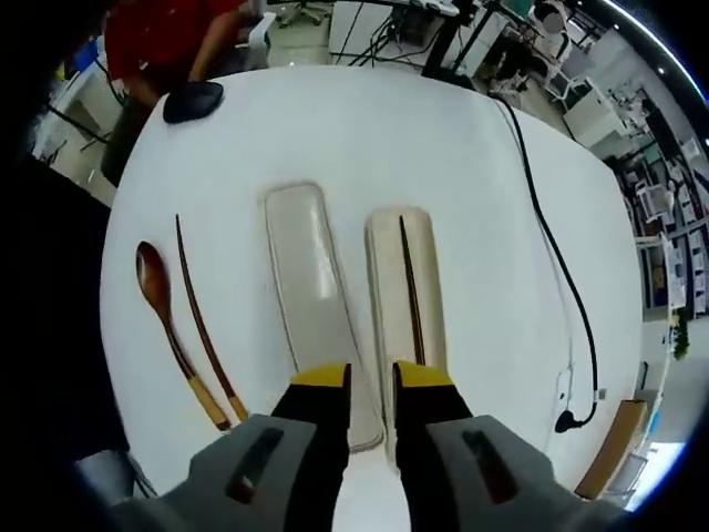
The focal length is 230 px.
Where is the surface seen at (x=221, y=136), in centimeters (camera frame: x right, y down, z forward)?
(-16.2, -13.6, 19.8)

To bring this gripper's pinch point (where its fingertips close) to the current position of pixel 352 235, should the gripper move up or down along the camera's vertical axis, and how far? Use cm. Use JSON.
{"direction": "up", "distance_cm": 7.6}

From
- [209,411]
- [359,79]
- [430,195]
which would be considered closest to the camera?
[209,411]

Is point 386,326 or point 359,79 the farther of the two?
point 359,79

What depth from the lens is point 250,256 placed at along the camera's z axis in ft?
0.59

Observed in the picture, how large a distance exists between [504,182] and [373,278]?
0.21 meters

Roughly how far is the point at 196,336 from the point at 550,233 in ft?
1.32

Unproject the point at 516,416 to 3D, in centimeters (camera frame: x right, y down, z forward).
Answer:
(17.6, 18.4, 18.6)

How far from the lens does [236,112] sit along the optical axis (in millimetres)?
207

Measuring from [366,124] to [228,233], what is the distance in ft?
0.59

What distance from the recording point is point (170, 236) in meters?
0.17

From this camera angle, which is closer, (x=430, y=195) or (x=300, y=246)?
(x=300, y=246)

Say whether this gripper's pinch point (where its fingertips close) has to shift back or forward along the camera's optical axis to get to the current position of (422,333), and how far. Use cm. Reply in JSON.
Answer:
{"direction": "forward", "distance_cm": 5.6}

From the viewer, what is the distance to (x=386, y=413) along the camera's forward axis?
16.8cm

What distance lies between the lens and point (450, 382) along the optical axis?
0.08 meters

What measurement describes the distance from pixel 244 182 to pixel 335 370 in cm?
18.6

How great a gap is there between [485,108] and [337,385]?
41.0cm

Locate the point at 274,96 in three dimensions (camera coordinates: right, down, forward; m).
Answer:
(-0.113, -0.199, 0.220)

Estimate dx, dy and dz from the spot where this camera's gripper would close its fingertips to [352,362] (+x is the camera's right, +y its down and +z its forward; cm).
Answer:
(-2.2, 2.7, 4.7)

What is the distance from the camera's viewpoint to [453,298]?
202 mm

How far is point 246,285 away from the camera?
174mm

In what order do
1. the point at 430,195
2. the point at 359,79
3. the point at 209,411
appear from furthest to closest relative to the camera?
the point at 359,79, the point at 430,195, the point at 209,411

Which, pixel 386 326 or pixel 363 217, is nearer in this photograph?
pixel 386 326

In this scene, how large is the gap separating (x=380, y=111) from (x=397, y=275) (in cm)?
19.4

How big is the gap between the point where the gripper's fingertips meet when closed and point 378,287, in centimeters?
6.8

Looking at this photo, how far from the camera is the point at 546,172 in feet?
0.91

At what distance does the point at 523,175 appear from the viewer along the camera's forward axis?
26.1 cm
